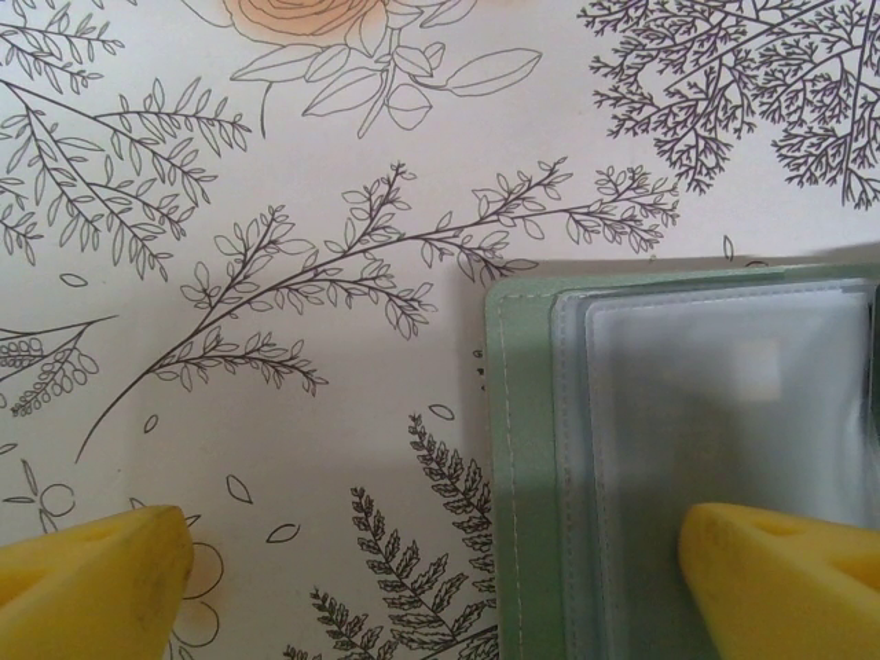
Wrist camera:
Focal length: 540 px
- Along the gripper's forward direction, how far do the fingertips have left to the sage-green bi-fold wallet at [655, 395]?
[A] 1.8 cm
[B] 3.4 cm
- A
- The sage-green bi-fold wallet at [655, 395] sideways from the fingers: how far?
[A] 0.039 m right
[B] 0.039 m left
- A
